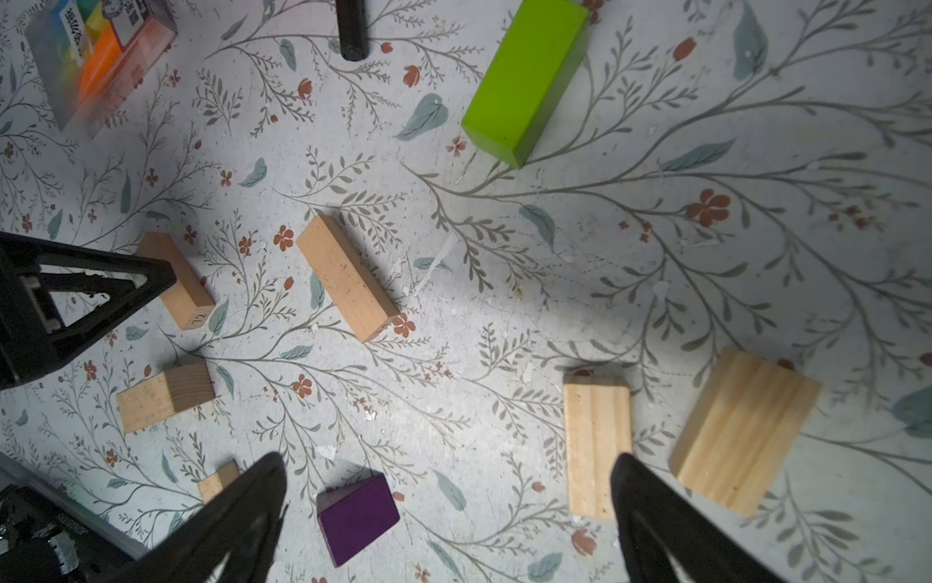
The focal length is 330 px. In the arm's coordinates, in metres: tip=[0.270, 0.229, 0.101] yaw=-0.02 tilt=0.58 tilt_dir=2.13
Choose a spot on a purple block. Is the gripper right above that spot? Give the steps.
Purple block: pixel (356, 518)
Going straight down, the gripper lands at: (501, 383)
Error right in the picture ≈ -0.084 m
Error up in the picture ≈ -0.079 m
Picture right, in the arm's axes = (cos(yaw), sin(yaw)) = (cos(-0.02), sin(-0.02)) = (1.000, -0.020)
Picture up, in the arm's axes = (-sin(yaw), cos(yaw)) = (0.020, 1.000)
Move = error right × picture right + error up × picture up = -0.084 × (1.000, -0.020) + (-0.079) × (0.020, 1.000) = (-0.086, -0.077) m
New position = tip + move = (0.270, 0.229) + (-0.086, -0.077) = (0.184, 0.152) m
Distance to move = √((-0.086)² + (-0.077)²) = 0.115 m
Lined up (within 0.02 m)? 0.115 ≥ 0.02, so no
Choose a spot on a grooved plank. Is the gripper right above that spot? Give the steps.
Grooved plank: pixel (595, 443)
Going straight down, the gripper lands at: (501, 383)
Error right in the picture ≈ 0.046 m
Error up in the picture ≈ -0.019 m
Picture right, in the arm's axes = (cos(yaw), sin(yaw)) = (cos(-0.02), sin(-0.02)) = (1.000, -0.020)
Picture up, in the arm's axes = (-sin(yaw), cos(yaw)) = (0.020, 1.000)
Move = error right × picture right + error up × picture up = 0.046 × (1.000, -0.020) + (-0.019) × (0.020, 1.000) = (0.046, -0.020) m
New position = tip + move = (0.270, 0.229) + (0.046, -0.020) = (0.316, 0.209) m
Distance to move = √(0.046² + (-0.020)²) = 0.050 m
Lined up (within 0.02 m)? 0.050 ≥ 0.02, so no
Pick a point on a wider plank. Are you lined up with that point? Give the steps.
Wider plank: pixel (741, 434)
Going straight down, the gripper lands at: (501, 383)
Error right in the picture ≈ 0.102 m
Error up in the picture ≈ -0.007 m
Picture right, in the arm's axes = (cos(yaw), sin(yaw)) = (cos(-0.02), sin(-0.02)) = (1.000, -0.020)
Picture up, in the arm's axes = (-sin(yaw), cos(yaw)) = (0.020, 1.000)
Move = error right × picture right + error up × picture up = 0.102 × (1.000, -0.020) + (-0.007) × (0.020, 1.000) = (0.102, -0.009) m
New position = tip + move = (0.270, 0.229) + (0.102, -0.009) = (0.372, 0.220) m
Distance to move = √(0.102² + (-0.009)²) = 0.102 m
Lined up (within 0.02 m)? 0.102 ≥ 0.02, so no
